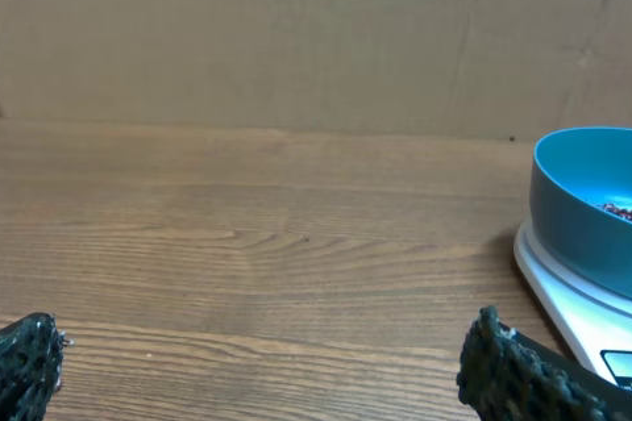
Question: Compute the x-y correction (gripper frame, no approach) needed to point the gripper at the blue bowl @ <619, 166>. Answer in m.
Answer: 0.30 metres right, 0.07 metres down

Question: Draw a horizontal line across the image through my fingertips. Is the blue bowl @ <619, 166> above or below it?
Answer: above

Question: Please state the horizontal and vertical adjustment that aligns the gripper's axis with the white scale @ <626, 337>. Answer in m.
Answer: 0.23 metres right, 0.13 metres down

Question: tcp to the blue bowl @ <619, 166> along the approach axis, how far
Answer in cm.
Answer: 26 centimetres

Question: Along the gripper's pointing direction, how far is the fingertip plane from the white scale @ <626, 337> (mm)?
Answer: 130 millimetres

